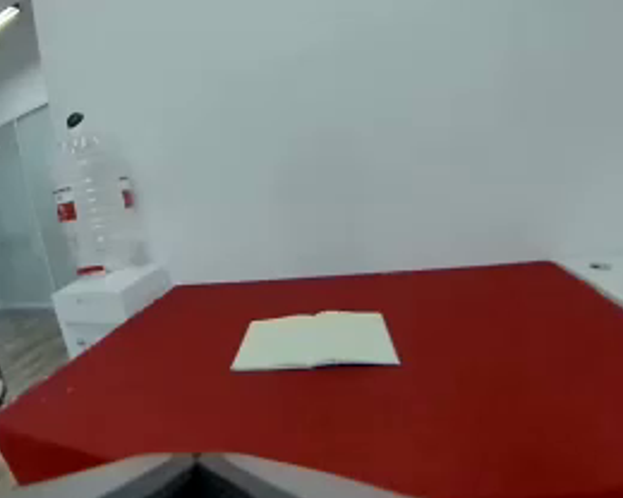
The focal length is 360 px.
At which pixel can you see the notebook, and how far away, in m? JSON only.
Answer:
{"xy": [319, 343], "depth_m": 0.707}

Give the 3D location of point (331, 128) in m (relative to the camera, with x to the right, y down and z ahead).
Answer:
(0.067, -0.346, 1.056)

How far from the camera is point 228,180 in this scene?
111.9 cm

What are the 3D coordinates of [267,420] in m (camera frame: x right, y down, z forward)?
(-0.054, 0.246, 0.492)

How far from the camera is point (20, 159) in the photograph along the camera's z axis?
3.361 m

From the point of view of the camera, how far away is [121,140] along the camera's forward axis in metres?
1.125

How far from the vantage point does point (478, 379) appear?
1.829 ft

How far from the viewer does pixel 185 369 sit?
637 mm

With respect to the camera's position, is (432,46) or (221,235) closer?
(432,46)

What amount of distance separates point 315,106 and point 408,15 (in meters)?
0.370

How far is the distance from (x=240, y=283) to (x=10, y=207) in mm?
4275

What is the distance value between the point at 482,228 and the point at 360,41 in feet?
2.026

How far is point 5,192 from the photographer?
347.4 cm

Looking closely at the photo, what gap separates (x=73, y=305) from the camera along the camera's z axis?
95.8 cm

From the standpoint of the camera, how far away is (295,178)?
1.096m

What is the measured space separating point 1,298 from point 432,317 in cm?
556.2

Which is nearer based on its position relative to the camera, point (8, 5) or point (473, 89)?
point (473, 89)

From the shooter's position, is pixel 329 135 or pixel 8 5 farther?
pixel 8 5
